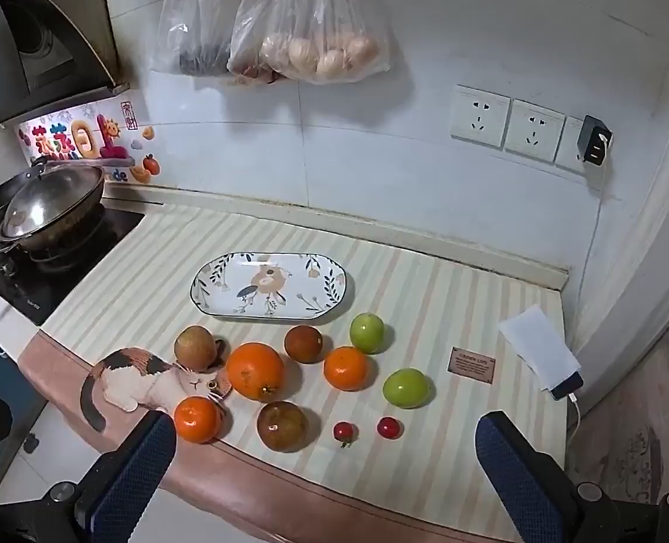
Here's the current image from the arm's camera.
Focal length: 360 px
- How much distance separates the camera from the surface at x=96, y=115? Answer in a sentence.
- The estimated depth of the surface at x=96, y=115 from the camera is 776 millimetres.
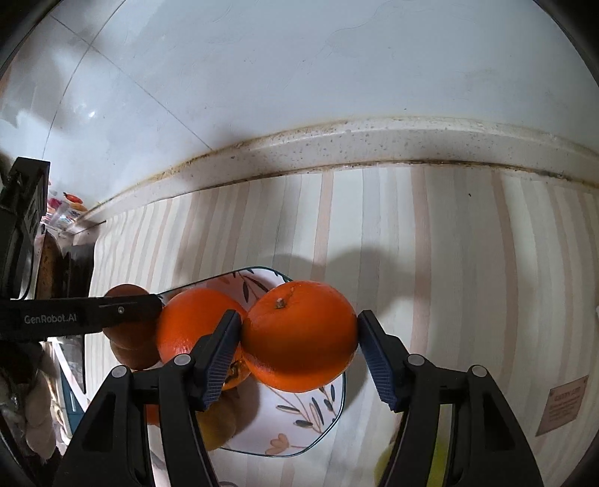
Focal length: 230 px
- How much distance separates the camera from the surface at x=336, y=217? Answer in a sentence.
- The estimated depth of the surface at x=336, y=217 from the camera is 198 millimetres.
